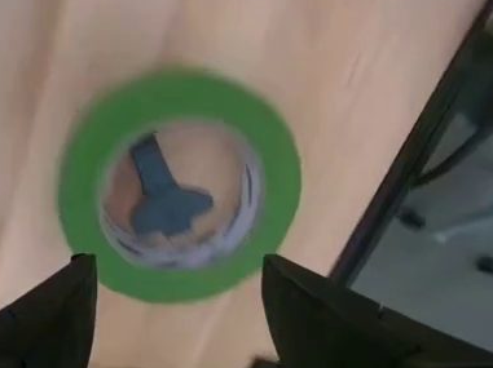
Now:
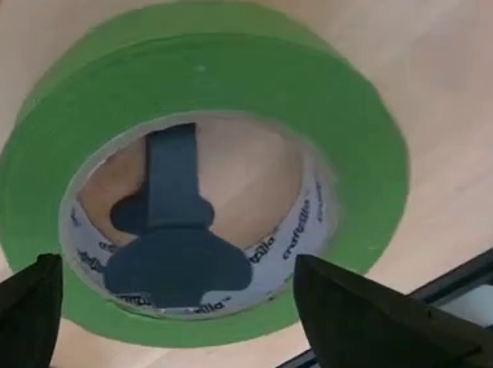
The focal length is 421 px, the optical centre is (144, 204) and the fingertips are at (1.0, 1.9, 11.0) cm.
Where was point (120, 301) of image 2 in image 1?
[158, 272]
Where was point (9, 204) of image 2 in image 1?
[70, 221]
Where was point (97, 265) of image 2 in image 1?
[134, 251]
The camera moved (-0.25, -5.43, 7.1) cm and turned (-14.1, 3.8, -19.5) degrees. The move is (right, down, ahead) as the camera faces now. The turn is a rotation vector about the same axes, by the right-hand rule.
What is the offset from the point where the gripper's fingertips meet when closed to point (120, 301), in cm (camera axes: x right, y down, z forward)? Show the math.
In image 1: (158, 272)
Lens distortion: small
Corrected for the turn = (158, 272) rotated by (14.1, -3.8, 19.5) degrees = (125, 166)
Parallax in y = 166 − 301 = -135 px
Pixels from centre = 166 − 204 = -38 px
Depth = (focal length × move down − pixels from centre × move ahead) / parallax = (421 × (-5.43) − (-38) × 7.1) / (-135) = (-2286.03 − (-269.8)) / (-135) = -2016.23 / (-135) = 14.9 cm
Right of the camera = (x − centre x) × depth / focal length = (120 − 144) × 14.9 / 421 = -0.8 cm
Down from the camera = (y − centre y) × depth / focal length = (301 − 204) × 14.9 / 421 = 3.4 cm
From the fingertips = (right, down, depth) − fingertips = (-0.8, 3.4, 14.9) − (1.0, 1.9, 11.0) = (-1.8, 1.5, 3.9) cm
Is that point where the fingertips would close? no
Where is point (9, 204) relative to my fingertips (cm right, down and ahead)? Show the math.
In image 1: (70, 221)
Lens distortion: small
Corrected for the turn = (70, 221) rotated by (14.1, -3.8, 19.5) degrees = (55, 86)
Parallax in y = 86 − 204 = -118 px
Pixels from centre = 86 − 204 = -118 px
Depth = (focal length × move down − pixels from centre × move ahead) / parallax = (421 × (-5.43) − (-118) × 7.1) / (-118) = (-2286.03 − (-837.8)) / (-118) = -1448.23 / (-118) = 12.3 cm
Right of the camera = (x − centre x) × depth / focal length = (9 − 144) × 12.3 / 421 = -3.9 cm
Down from the camera = (y − centre y) × depth / focal length = (204 − 204) × 12.3 / 421 = 0.0 cm
From the fingertips = (right, down, depth) − fingertips = (-3.9, 0.0, 12.3) − (1.0, 1.9, 11.0) = (-4.9, -1.9, 1.3) cm
Is that point where the fingertips would close? no
